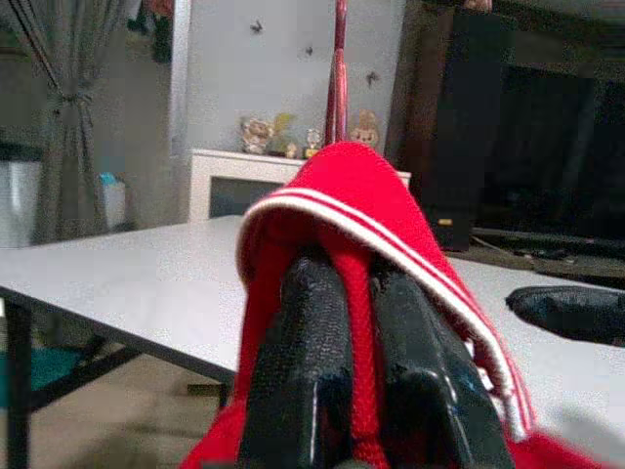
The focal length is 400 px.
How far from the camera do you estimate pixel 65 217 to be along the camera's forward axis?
128.0 cm

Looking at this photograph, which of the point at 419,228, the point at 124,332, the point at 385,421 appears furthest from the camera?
the point at 124,332

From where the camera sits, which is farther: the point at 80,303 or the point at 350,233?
the point at 80,303

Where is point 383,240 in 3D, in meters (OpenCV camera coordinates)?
(0.012, 0.001, 0.070)

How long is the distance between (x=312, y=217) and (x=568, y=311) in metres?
0.220

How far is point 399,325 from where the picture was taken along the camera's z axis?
0.202 ft

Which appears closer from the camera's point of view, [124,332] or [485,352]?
[485,352]

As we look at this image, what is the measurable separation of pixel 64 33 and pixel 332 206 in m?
1.504

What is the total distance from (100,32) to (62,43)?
0.115 meters

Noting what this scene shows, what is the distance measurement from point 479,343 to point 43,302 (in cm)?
52.9

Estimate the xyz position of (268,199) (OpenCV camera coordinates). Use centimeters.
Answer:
(-1.0, -0.7, 8.5)

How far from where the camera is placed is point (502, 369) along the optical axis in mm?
76

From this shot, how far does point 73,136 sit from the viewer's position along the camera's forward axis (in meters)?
1.249

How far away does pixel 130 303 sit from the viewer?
18.99 inches

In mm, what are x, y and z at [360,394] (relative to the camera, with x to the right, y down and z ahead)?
(7, 25, 62)

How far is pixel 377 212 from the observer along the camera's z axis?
7.9 centimetres

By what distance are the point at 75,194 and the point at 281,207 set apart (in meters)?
1.413

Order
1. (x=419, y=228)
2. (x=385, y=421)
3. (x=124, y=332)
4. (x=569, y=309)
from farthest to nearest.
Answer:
(x=124, y=332)
(x=569, y=309)
(x=419, y=228)
(x=385, y=421)

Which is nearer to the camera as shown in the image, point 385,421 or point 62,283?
point 385,421

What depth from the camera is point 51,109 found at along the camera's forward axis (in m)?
1.235

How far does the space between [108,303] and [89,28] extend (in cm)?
114.7

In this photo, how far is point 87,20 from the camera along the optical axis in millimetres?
1230

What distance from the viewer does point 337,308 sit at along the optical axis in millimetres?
65
